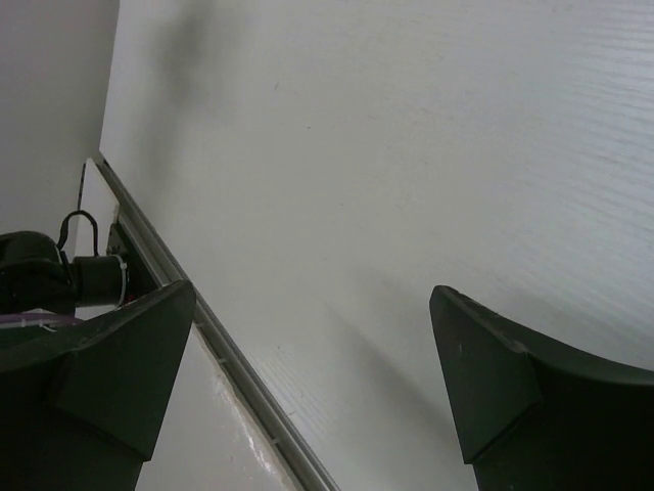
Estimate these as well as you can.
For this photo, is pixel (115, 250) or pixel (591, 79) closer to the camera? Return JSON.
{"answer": "pixel (591, 79)"}
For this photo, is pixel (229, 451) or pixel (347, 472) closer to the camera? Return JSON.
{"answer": "pixel (347, 472)"}
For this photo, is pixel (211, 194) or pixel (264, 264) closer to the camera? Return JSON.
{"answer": "pixel (264, 264)"}
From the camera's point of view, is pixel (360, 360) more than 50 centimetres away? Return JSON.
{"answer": false}
